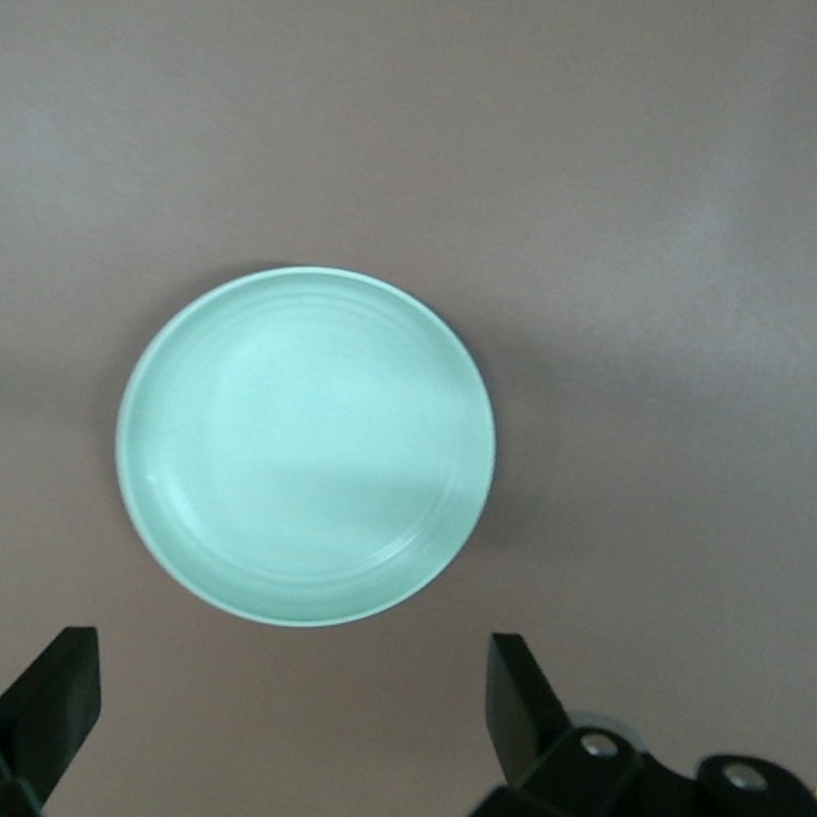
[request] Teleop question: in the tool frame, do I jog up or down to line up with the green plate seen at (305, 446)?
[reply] Up
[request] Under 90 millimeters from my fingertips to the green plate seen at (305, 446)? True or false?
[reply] False
